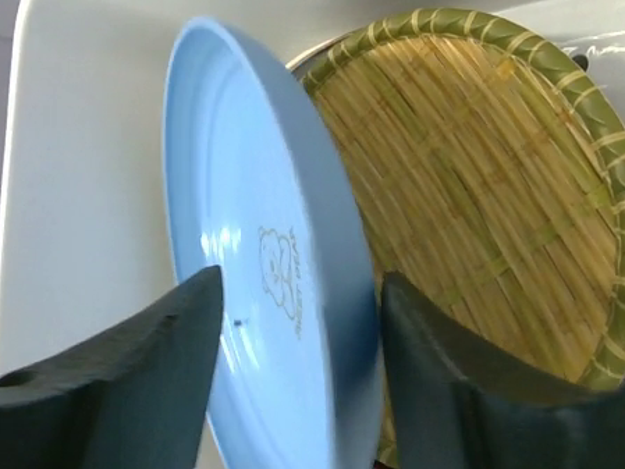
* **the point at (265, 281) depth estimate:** 21.4 centimetres
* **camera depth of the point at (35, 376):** 7.8 centimetres
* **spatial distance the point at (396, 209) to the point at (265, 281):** 6.1 centimetres
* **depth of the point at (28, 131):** 27.9 centimetres
